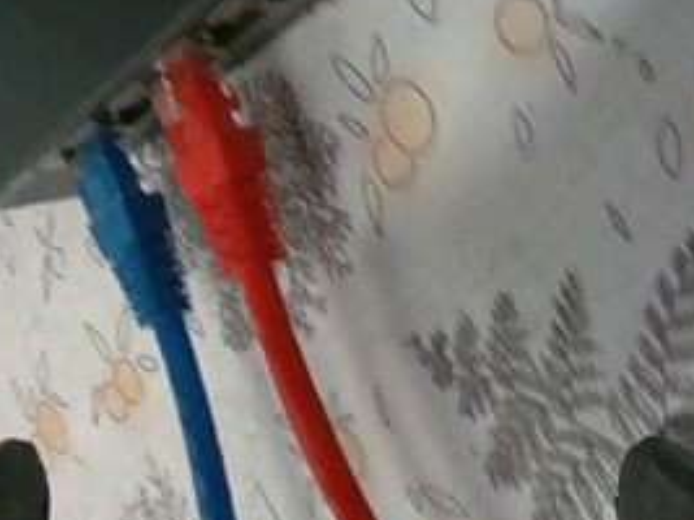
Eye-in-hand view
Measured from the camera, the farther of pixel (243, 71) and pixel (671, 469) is pixel (243, 71).
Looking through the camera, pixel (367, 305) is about 18.1 centimetres away.
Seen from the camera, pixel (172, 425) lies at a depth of 22.5 centimetres.
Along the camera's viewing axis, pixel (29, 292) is 25.3 centimetres out.
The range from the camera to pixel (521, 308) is 16.1 centimetres.
